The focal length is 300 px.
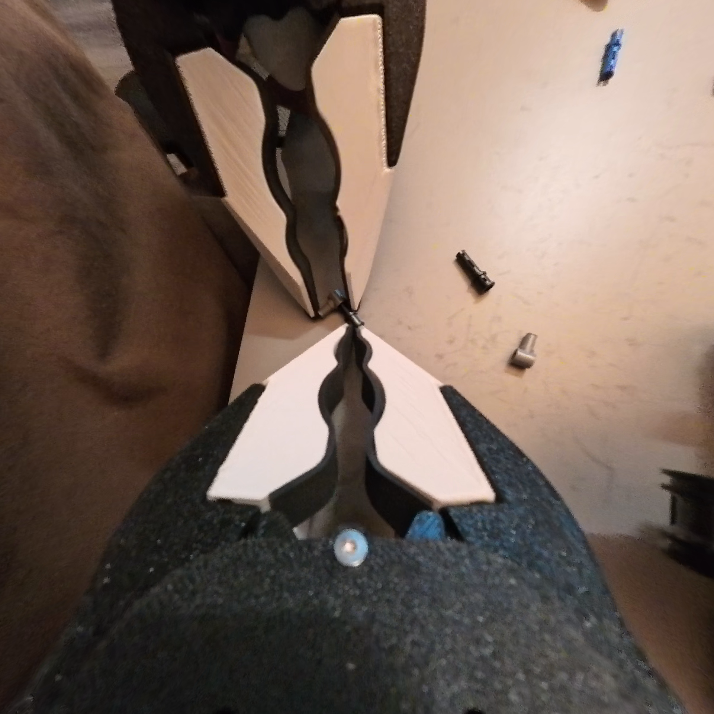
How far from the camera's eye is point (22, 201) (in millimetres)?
114

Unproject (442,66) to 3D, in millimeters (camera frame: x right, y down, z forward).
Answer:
(49, -168, 173)

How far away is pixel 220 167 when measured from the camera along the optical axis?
4.44 inches

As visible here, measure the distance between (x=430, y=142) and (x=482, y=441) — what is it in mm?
167

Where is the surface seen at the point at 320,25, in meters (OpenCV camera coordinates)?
(-0.013, -0.117, 0.106)

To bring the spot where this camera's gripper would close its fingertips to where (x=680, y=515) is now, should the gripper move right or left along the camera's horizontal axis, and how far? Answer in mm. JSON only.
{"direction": "right", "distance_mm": 79}

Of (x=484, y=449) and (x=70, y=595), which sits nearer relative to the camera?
(x=484, y=449)

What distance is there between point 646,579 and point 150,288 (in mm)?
252

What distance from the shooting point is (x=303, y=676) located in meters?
0.039

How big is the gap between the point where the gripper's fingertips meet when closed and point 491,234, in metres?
0.083

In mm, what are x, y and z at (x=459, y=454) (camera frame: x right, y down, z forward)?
(25, 24, 73)

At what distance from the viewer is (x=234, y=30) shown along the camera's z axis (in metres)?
0.098

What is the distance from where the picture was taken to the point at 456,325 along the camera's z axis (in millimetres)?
148

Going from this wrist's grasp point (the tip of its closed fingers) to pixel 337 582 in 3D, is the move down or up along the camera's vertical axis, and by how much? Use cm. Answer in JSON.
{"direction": "down", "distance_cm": 5.0}

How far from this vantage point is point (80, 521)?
0.141 meters

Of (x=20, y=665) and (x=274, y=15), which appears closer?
(x=274, y=15)

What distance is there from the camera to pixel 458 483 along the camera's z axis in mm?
67

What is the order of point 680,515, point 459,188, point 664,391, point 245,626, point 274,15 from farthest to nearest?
point 459,188 > point 664,391 > point 274,15 > point 680,515 > point 245,626

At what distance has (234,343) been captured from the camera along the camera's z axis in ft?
0.572

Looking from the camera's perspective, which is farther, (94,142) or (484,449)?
(94,142)

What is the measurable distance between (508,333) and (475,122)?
11.9cm

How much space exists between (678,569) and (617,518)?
25 millimetres

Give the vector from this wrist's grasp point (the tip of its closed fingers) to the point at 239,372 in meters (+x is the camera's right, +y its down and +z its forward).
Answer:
(-0.065, 0.023, 0.013)

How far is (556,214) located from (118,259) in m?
0.213

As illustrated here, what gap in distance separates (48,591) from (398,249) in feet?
0.764

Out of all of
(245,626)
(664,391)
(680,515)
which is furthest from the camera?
(664,391)

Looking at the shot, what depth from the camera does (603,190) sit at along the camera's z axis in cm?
14.5
